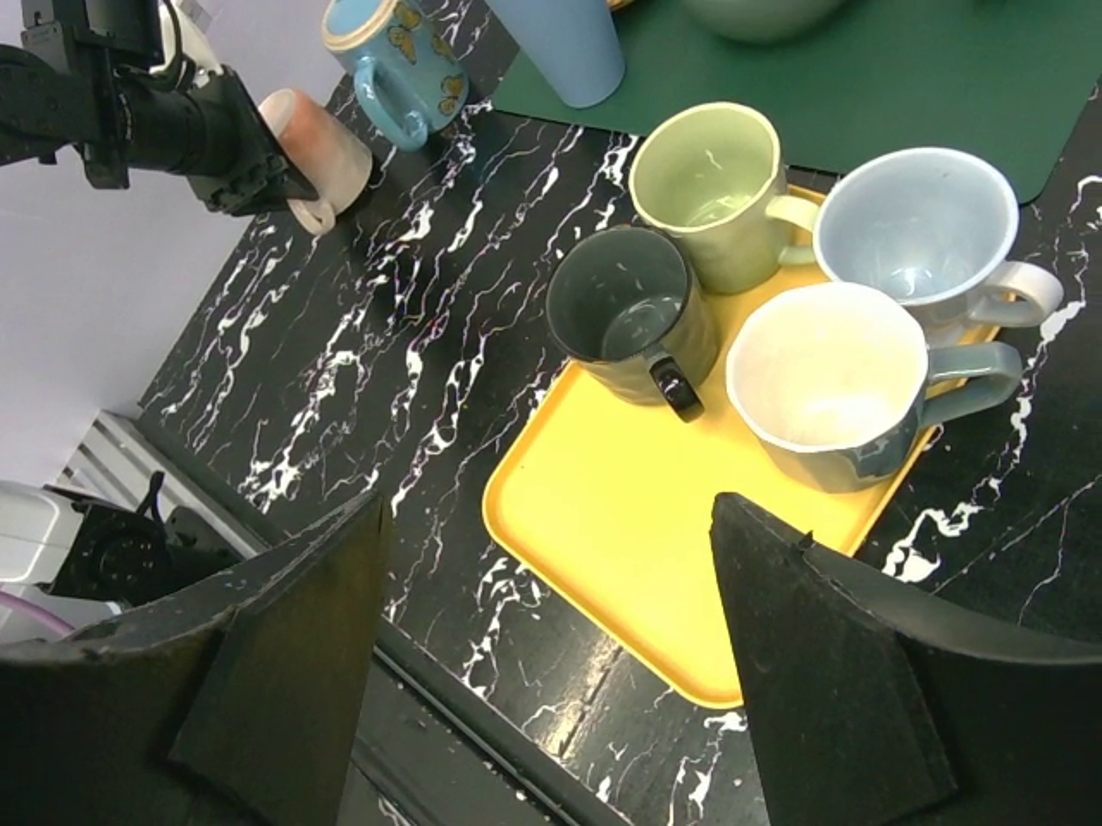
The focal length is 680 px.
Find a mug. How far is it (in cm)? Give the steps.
Position in the image: (706, 181)
Edge pixels: (675, 117), (767, 277)
Span in the image = √((767 - 675)² + (277 - 117)²) = 185 px
Real span ≈ 11.3 cm
Depth = focal length · real span / span in the image = 680 · 11.3 / 185 = 41.5 cm
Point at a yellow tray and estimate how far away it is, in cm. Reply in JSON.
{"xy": [606, 486], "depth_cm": 44.4}
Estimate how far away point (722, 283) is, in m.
0.429
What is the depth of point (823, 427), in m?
0.289
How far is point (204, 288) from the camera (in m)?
0.748
